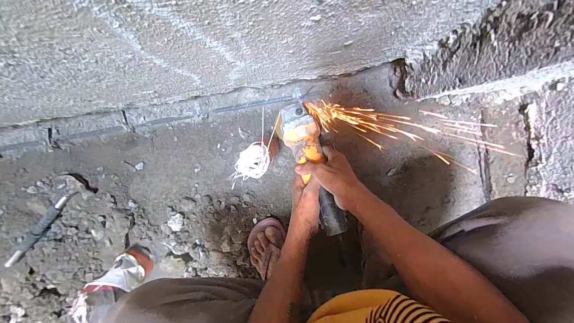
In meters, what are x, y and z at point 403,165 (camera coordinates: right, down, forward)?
(0.269, 0.008, 0.572)

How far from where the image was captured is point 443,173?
56.7cm

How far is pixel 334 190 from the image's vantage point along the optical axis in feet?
1.286

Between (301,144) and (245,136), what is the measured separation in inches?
7.03

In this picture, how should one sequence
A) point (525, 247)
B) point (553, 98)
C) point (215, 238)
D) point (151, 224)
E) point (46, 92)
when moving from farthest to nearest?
point (151, 224), point (215, 238), point (553, 98), point (46, 92), point (525, 247)

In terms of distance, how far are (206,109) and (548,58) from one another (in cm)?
54.9

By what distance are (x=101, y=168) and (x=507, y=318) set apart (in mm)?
809

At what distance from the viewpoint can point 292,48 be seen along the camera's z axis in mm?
275

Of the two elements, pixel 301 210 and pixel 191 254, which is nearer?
pixel 301 210

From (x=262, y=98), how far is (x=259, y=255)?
37.2 centimetres

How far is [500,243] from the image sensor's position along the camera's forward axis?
24.8 centimetres

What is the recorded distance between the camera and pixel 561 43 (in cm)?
17.3

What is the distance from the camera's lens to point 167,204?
0.645 metres

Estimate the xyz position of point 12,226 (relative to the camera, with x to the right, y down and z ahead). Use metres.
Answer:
(-0.749, 0.176, 0.678)

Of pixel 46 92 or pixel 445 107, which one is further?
pixel 445 107

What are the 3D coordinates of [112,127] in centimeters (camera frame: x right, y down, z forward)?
(-42.7, -8.4, 60.9)

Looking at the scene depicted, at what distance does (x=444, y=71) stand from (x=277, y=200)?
0.428 m

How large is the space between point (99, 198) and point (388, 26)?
0.735 metres

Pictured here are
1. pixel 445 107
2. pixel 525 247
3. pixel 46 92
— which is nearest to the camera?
pixel 525 247

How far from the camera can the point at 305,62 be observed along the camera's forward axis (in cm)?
33.8

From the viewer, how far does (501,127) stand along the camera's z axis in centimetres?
50.6

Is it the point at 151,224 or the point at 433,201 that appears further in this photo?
the point at 151,224

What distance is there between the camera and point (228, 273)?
607 millimetres
